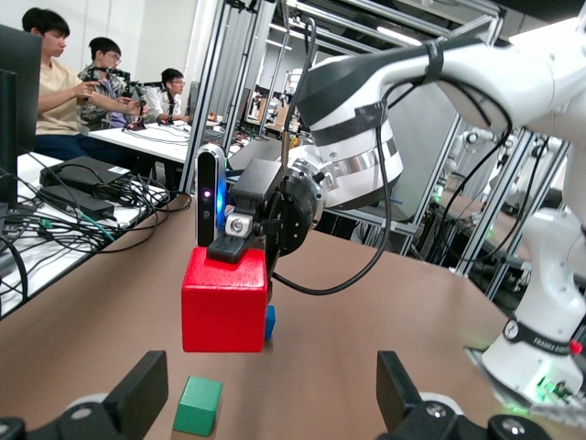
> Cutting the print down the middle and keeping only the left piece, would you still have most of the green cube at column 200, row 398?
yes
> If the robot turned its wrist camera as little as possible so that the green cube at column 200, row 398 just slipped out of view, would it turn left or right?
right
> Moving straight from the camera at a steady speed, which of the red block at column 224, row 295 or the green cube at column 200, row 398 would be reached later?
the green cube
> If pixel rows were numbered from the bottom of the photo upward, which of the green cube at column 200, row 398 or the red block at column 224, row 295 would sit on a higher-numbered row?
the red block
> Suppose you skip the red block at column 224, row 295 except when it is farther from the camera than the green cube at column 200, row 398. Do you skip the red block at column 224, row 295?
yes
